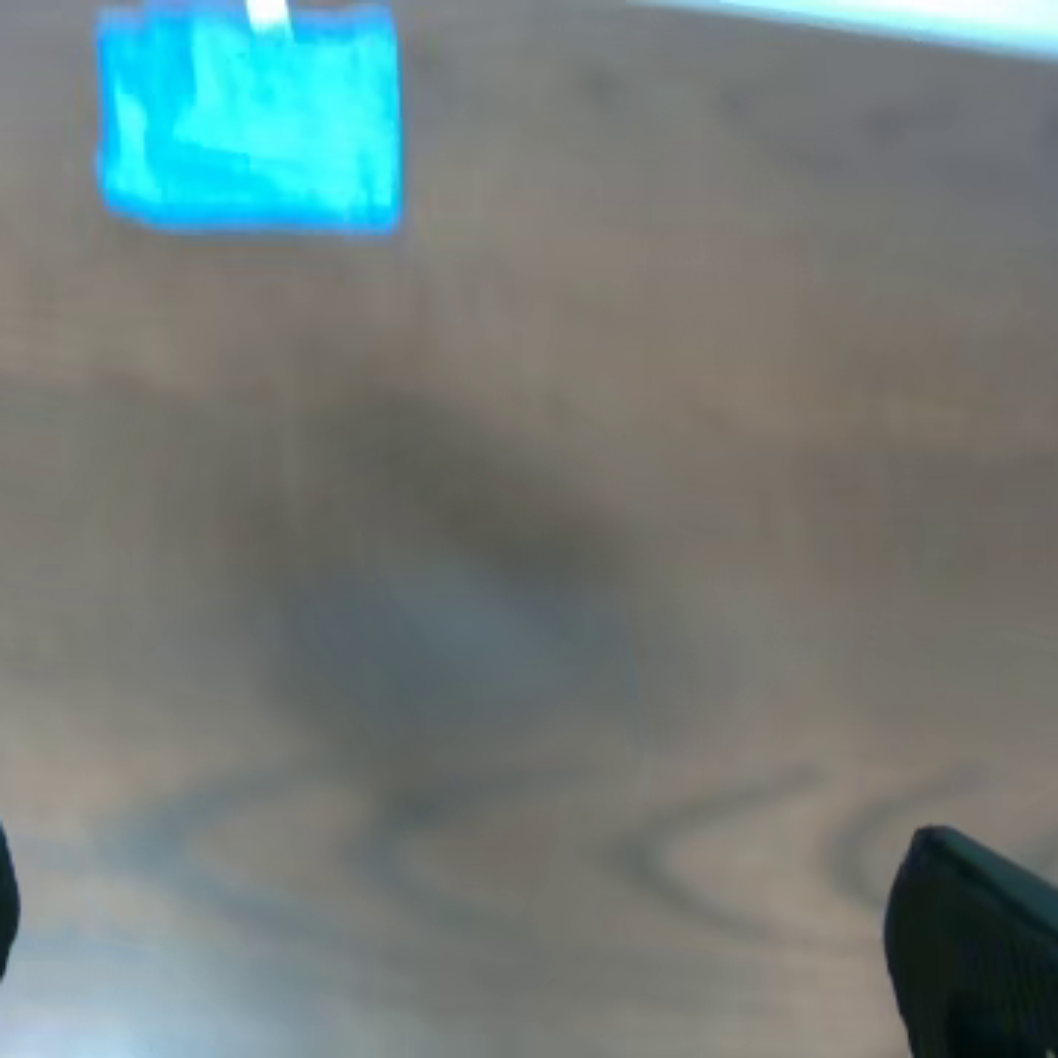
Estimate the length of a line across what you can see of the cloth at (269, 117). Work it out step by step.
Actual size ≈ 15.8 cm
Edges: (103, 115), (396, 119)
Apparent size = √((396 − 103)² + (119 − 115)²) = 293 px
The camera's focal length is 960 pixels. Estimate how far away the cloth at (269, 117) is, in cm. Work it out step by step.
Depth = focal length × actual size / apparent size = 960 × 15.8 / 293 = 51.8 cm
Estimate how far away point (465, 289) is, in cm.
52.0
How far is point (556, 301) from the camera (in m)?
0.525
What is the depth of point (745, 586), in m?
0.467
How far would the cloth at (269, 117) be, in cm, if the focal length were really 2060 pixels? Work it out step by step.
Depth = focal length × actual size / apparent size = 2060 × 15.8 / 293 = 111.1 cm
